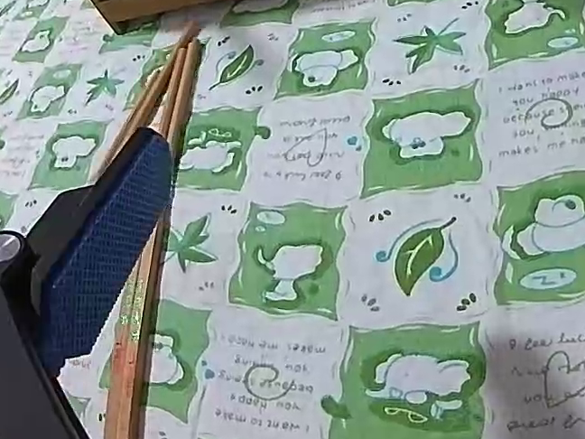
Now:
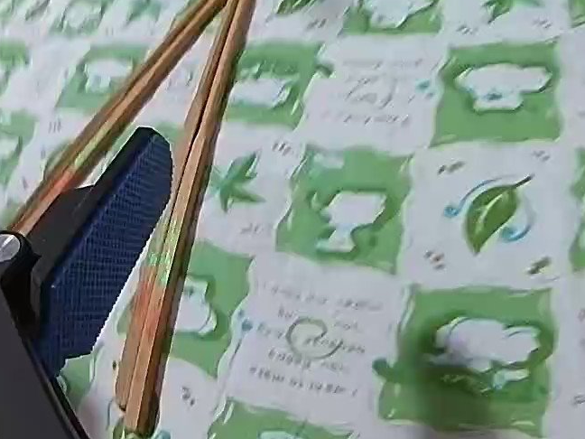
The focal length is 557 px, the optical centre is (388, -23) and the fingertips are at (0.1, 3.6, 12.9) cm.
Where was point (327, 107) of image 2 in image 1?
[267, 168]
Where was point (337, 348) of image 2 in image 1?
[289, 389]
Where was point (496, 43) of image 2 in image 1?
[418, 92]
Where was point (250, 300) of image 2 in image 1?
[211, 350]
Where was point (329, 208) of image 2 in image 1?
[274, 261]
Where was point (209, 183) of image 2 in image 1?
[168, 247]
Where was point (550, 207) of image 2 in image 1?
[474, 246]
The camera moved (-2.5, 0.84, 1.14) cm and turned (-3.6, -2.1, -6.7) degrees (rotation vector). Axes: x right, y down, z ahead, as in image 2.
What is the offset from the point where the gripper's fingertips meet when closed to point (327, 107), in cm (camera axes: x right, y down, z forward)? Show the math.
Match in image 1: (267, 168)
Lens distortion: too large to triangulate
Depth ≈ 20.1 cm
Right of the camera = (x - centre x) * depth / focal length = (327 - 388) * 20.1 / 557 = -2.2 cm
Down from the camera = (y - centre y) * depth / focal length = (107 - (-23)) * 20.1 / 557 = 4.7 cm
Offset = (right, down, depth) - fingertips = (-2.2, 4.7, 20.1) - (0.1, 3.6, 12.9) = (-2.3, 1.1, 7.2) cm
If I closed now, would that point be between the fingertips? no
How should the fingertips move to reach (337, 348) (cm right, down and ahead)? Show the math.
Match in image 1: (289, 389)
Lens distortion: too large to triangulate
Depth ≈ 13.3 cm
Right of the camera ≈ -1.4 cm
Down from the camera ≈ 10.6 cm
Offset = (right, down, depth) - fingertips = (-1.4, 10.6, 13.3) - (0.1, 3.6, 12.9) = (-1.5, 7.0, 0.4) cm
If I closed now, would that point be between the fingertips? no
